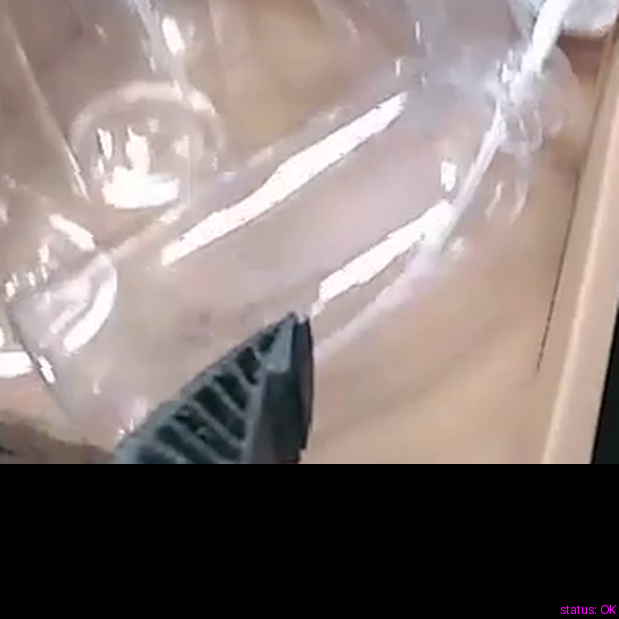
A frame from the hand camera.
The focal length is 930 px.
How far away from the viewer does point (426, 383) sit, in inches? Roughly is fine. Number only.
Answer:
7
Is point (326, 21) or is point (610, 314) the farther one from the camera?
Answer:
point (326, 21)
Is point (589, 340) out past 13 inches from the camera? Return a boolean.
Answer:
False
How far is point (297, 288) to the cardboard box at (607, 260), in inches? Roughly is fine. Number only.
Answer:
3
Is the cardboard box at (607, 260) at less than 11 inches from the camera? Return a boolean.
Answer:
True
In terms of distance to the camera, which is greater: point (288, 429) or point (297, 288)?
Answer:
point (297, 288)
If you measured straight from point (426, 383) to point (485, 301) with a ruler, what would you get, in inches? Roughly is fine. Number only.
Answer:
1
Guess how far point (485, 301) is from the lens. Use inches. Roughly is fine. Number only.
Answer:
8
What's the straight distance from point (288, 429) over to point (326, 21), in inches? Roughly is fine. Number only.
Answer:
6
